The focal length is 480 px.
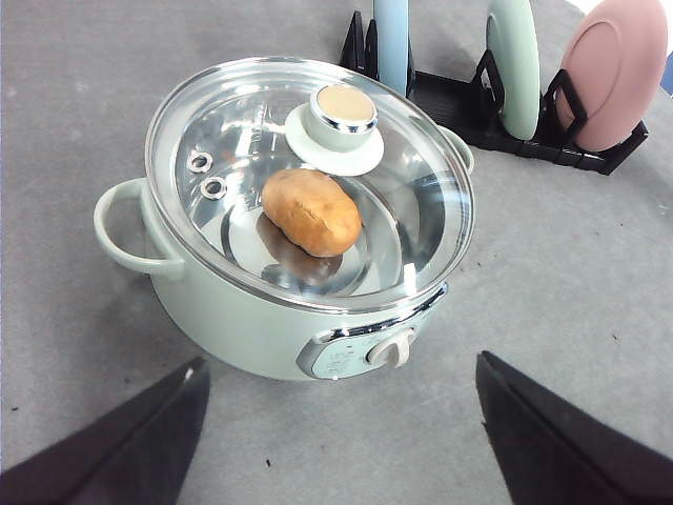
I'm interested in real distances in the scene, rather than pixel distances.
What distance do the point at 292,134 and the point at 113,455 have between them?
0.265 m

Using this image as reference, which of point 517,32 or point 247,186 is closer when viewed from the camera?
point 247,186

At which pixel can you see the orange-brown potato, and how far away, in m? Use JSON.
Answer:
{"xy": [311, 213], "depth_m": 0.381}

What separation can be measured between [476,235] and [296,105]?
0.262 m

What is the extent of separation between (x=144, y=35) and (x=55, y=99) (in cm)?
15.6

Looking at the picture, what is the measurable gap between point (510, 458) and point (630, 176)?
2.436 feet

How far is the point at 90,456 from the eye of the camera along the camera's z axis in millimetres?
79

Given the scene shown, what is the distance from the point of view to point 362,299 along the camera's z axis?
0.994 feet

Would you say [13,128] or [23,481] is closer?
[23,481]

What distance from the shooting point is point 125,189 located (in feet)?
1.044

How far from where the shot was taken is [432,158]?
41.1 cm

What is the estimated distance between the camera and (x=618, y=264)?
0.598 meters

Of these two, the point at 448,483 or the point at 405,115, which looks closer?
the point at 448,483

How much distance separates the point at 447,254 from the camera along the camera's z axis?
1.137 feet

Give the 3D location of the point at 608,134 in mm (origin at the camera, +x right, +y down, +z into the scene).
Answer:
(330, -150, 615)

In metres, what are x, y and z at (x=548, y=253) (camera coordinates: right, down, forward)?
(0.238, 0.002, 0.574)

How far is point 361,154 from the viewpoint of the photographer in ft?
1.049

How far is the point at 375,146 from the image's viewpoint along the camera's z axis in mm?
329
